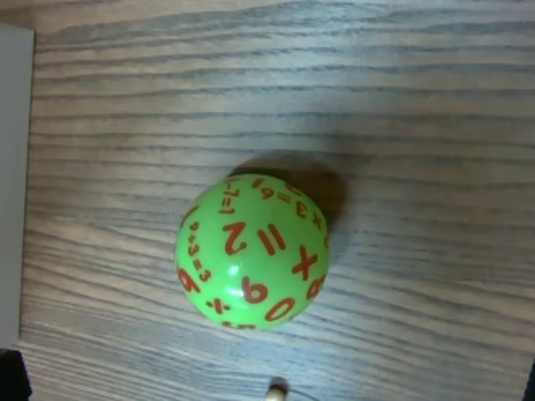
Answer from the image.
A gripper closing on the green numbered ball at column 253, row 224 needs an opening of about 6.1 cm.
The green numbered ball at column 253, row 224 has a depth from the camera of 19.8 cm.
